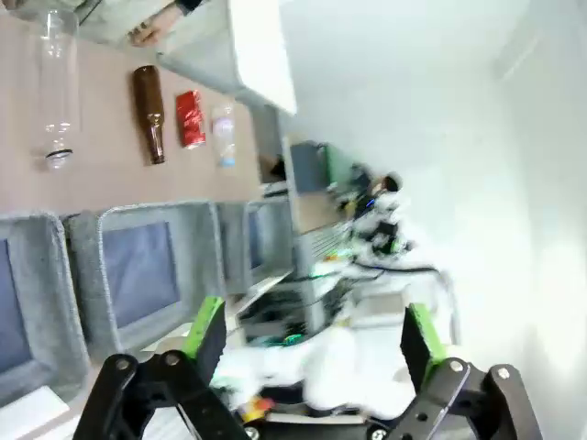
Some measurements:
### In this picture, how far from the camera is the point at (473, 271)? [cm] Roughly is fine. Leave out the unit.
314

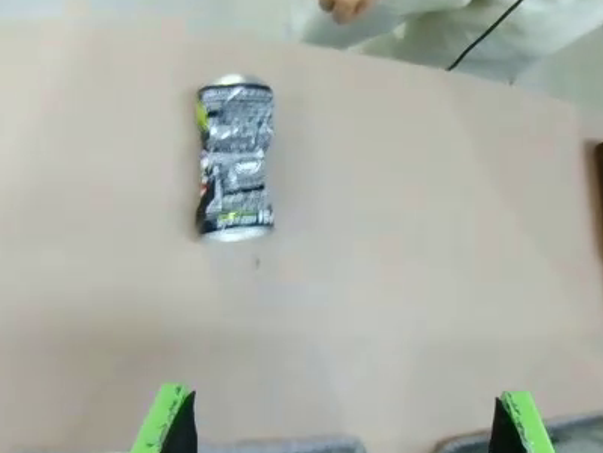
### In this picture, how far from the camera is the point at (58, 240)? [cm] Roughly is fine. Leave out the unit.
35

